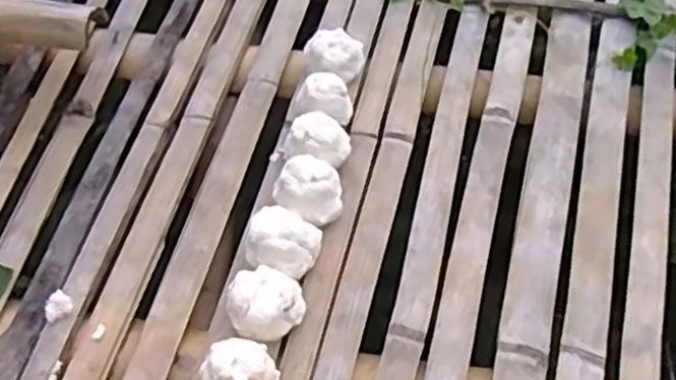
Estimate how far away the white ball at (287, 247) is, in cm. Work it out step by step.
Opposite edges: (245, 227), (320, 251)
Physical span ≈ 8.4 cm
Apparent span = √((320 - 245)² + (251 - 227)²) = 79 px
Focal length ≈ 770 px
Depth = focal length × physical span / apparent span = 770 × 8.4 / 79 = 81.9 cm
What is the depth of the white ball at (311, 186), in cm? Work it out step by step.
Opposite edges: (279, 172), (342, 207)
Physical span ≈ 8.2 cm
Apparent span = √((342 - 279)² + (207 - 172)²) = 72 px
Depth = focal length × physical span / apparent span = 770 × 8.2 / 72 = 87.7 cm
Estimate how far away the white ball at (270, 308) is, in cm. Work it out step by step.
Opposite edges: (224, 304), (306, 304)
Physical span ≈ 8.4 cm
Apparent span = 306 - 224 = 82 px
Depth = focal length × physical span / apparent span = 770 × 8.4 / 82 = 78.9 cm
